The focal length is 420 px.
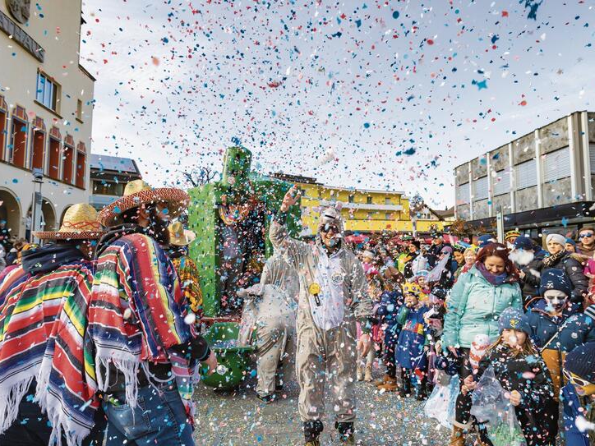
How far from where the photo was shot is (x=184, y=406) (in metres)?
2.24

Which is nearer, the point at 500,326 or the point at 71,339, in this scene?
the point at 71,339

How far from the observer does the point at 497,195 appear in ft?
79.9

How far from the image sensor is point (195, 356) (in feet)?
7.29

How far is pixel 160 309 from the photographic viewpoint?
6.80 feet

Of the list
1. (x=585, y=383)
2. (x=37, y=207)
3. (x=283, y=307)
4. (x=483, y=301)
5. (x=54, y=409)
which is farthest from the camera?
(x=37, y=207)

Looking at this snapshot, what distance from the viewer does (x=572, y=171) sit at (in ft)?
62.8

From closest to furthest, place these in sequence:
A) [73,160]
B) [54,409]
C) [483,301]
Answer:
[54,409] → [483,301] → [73,160]

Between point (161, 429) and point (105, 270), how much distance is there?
837 mm

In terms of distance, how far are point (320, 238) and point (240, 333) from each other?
216cm

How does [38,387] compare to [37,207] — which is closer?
[38,387]

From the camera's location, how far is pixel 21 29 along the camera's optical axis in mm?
16320

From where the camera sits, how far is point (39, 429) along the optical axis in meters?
2.19

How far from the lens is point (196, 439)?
12.5ft

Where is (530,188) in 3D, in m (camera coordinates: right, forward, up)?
(12.55, 22.06, 1.85)

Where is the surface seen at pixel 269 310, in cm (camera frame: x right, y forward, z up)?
(-35, 539, -112)

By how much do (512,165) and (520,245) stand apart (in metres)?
21.0

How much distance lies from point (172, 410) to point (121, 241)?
2.98 ft

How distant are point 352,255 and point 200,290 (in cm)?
316

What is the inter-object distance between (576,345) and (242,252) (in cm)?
499

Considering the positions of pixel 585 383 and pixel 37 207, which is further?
pixel 37 207

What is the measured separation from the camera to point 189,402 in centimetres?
234

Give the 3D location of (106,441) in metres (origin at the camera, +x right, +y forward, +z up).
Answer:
(-0.93, 2.07, -1.07)
